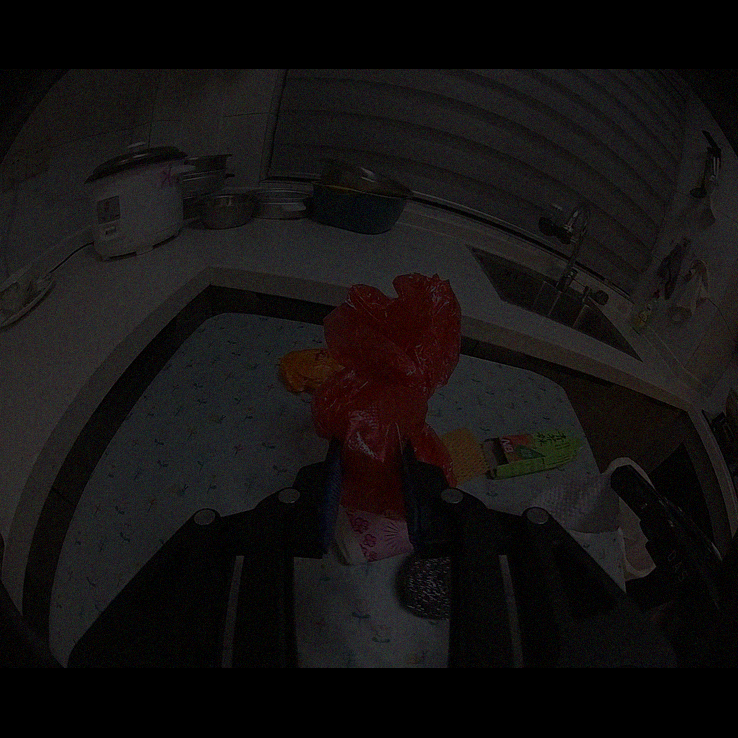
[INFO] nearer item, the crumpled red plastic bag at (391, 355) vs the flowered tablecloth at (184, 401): the crumpled red plastic bag
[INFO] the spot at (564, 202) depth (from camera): 29 inches
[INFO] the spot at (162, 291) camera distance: 13 inches
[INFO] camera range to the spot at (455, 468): 11 inches
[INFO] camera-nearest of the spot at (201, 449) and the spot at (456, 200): the spot at (201, 449)
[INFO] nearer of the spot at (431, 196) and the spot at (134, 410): the spot at (134, 410)
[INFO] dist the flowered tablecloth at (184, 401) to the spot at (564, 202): 49 inches
